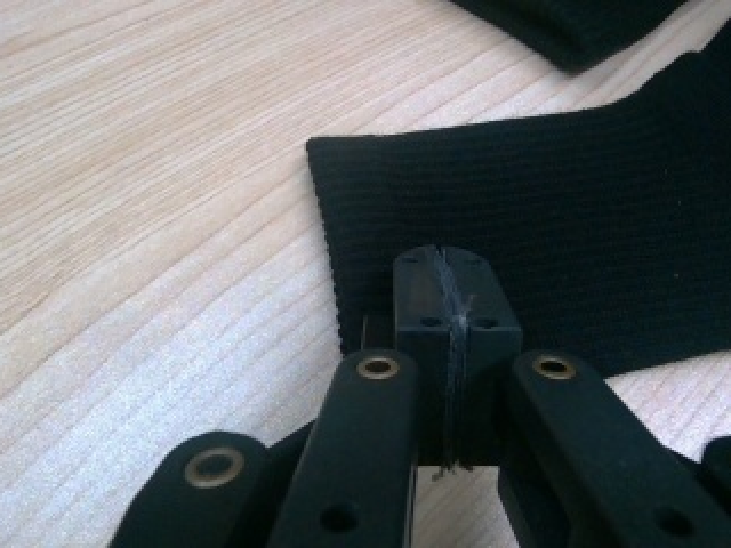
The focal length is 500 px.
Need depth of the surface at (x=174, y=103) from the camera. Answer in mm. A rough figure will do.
149 mm
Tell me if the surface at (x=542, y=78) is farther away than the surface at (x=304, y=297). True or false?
true
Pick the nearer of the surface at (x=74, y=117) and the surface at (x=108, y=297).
the surface at (x=108, y=297)
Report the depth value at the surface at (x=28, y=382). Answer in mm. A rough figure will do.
112 mm
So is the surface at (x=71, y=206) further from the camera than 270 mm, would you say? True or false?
false
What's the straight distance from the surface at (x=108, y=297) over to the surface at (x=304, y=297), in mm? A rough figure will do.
47 mm
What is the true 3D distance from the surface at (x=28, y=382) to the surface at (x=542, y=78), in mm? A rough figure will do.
157 mm
